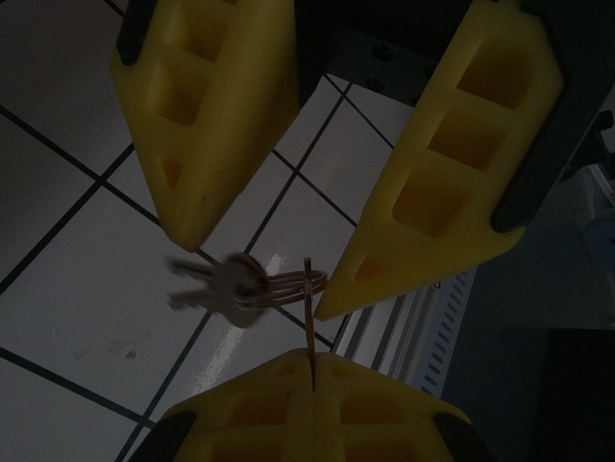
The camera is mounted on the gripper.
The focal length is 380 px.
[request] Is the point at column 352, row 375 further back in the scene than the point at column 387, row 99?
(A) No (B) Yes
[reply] (A) No
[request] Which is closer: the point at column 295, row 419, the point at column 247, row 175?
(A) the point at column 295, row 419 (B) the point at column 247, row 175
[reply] (A) the point at column 295, row 419
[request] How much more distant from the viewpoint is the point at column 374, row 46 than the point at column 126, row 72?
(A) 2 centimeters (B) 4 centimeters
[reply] (B) 4 centimeters
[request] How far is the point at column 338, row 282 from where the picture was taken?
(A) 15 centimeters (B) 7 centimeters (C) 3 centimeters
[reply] (B) 7 centimeters
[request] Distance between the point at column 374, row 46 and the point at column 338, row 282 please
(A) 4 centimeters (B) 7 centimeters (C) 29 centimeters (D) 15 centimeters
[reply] (B) 7 centimeters
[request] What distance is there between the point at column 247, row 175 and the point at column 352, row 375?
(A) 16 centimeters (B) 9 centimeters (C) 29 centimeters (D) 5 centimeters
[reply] (D) 5 centimeters
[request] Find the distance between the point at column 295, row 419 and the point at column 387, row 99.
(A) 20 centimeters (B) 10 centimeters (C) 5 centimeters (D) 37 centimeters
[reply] (D) 37 centimeters
